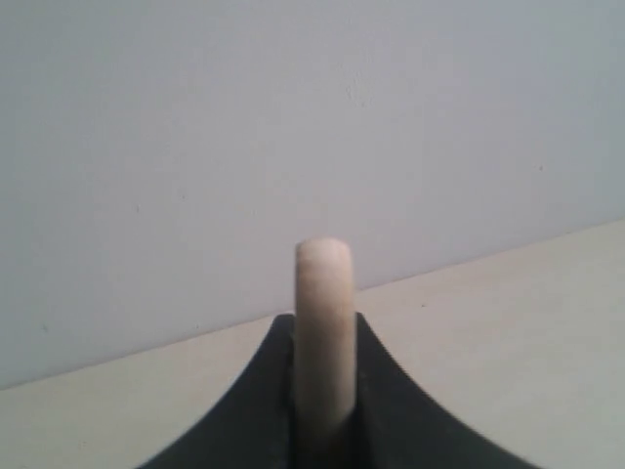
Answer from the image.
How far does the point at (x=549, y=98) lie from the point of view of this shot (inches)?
17.1 in.
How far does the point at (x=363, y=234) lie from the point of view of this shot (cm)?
43.2 cm.
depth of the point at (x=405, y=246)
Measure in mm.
450 mm.
